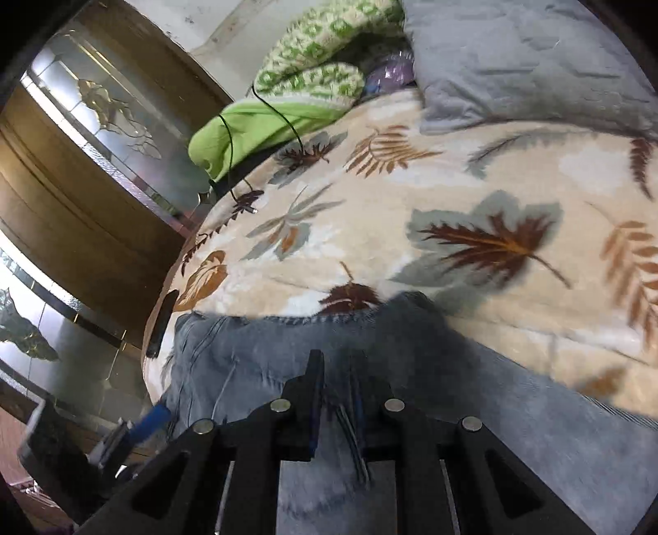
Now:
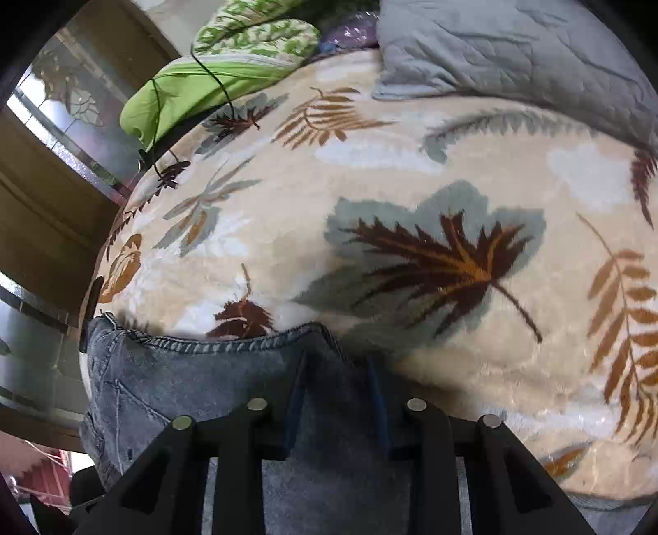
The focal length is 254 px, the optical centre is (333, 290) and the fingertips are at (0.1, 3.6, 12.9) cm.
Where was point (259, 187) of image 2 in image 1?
[343, 206]
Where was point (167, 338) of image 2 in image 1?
[281, 315]
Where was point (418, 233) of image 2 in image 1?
[473, 228]
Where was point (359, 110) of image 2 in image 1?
[412, 144]
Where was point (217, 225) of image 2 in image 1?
[310, 236]
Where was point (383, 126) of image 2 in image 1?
[434, 155]
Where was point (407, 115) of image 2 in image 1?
[451, 145]
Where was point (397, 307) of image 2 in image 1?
[467, 277]
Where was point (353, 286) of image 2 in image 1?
[434, 266]
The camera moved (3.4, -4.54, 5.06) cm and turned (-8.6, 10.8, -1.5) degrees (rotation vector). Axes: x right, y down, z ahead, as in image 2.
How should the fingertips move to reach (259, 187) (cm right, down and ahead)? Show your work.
Match in image 1: (343, 206)
Lens distortion: too large to triangulate
Estimated depth ≈ 22.5 cm
Right of the camera ≈ -7.2 cm
Down from the camera ≈ -10.1 cm
From the fingertips = (right, down, depth) - fingertips = (-7.2, -10.1, 22.5) - (0.1, 3.6, 12.9) = (-7.3, -13.7, 9.6) cm
Would closing now pinch that exact spot? no
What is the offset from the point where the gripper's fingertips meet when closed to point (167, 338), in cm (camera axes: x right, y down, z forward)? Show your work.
Match in image 1: (281, 315)
Lens distortion: too large to triangulate
Estimated depth ≈ 14.6 cm
Right of the camera ≈ -11.4 cm
Down from the camera ≈ 3.4 cm
From the fingertips = (right, down, depth) - fingertips = (-11.4, 3.4, 14.6) - (0.1, 3.6, 12.9) = (-11.5, -0.2, 1.7) cm
Would closing now pinch that exact spot? no
